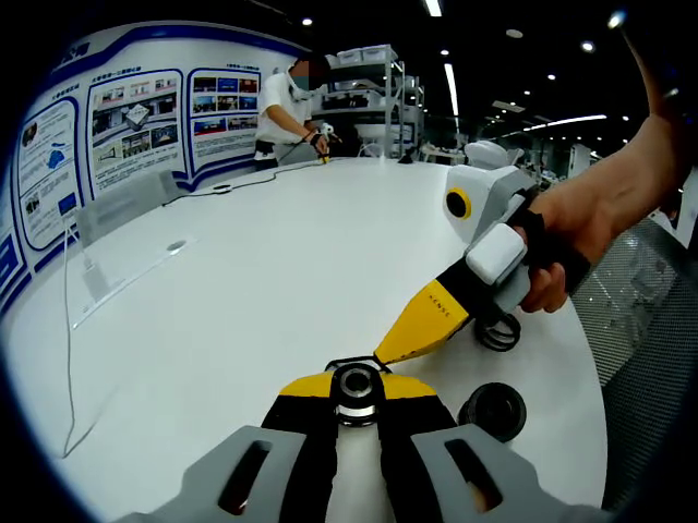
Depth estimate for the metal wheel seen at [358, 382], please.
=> 12.2 cm
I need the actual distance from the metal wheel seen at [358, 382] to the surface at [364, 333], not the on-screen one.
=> 5.7 cm
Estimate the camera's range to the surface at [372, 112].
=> 199.8 cm
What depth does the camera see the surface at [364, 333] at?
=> 17.7 cm
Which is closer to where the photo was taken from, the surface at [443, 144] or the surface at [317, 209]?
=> the surface at [317, 209]
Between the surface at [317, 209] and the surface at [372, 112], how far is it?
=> 215.9 cm
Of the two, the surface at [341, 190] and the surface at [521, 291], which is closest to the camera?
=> the surface at [521, 291]
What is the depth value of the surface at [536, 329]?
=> 16.5 cm
